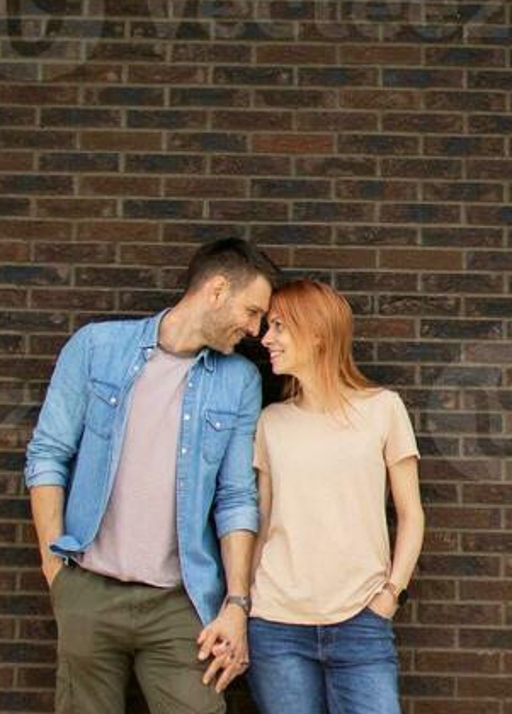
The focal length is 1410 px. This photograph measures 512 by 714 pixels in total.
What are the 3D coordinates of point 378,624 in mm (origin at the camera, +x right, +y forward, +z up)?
(330, 3760, -725)

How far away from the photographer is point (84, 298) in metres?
4.32

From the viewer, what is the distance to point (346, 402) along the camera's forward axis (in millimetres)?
3890

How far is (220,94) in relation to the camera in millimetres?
4363

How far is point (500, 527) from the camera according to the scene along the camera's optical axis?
4.12 m

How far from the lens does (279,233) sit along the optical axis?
14.0ft

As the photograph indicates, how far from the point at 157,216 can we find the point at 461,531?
4.33ft

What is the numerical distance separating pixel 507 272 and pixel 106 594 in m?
1.52

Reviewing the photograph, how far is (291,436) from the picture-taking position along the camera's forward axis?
3864 millimetres

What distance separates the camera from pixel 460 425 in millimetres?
4163

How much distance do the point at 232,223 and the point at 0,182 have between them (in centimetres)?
72

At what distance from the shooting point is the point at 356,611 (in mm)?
3719

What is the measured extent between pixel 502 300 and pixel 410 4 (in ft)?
3.15

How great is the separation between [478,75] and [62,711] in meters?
2.24

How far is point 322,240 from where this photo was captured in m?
4.26

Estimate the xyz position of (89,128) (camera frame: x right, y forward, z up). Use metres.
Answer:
(-0.50, 4.39, 0.69)

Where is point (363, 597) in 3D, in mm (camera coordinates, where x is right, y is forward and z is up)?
(285, 3720, -643)

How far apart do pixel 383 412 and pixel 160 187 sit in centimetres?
103
